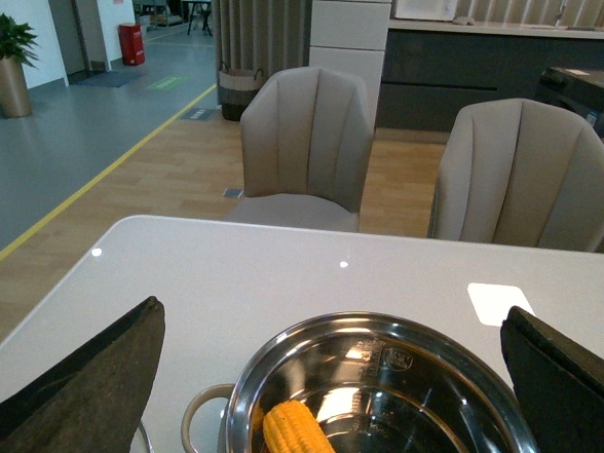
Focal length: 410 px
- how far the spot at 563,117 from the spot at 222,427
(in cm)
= 121.1
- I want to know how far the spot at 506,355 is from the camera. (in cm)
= 9.9
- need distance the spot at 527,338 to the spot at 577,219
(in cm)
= 126.8
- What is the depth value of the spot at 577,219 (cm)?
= 113.9
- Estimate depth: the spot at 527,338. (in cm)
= 9.1
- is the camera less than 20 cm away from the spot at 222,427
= No.
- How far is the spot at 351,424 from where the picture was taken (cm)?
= 40.8
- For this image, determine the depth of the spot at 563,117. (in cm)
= 113.1
